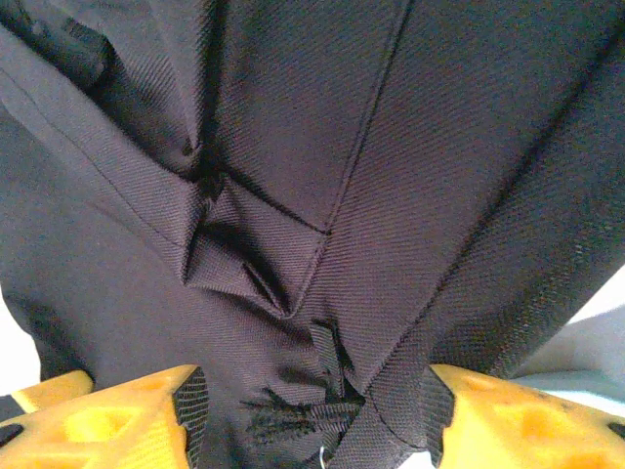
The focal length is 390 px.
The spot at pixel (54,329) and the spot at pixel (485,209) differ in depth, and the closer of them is the spot at pixel (485,209).
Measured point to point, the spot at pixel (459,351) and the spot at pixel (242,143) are 91 mm apart.
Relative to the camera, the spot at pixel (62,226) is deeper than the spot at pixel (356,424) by 102 mm.
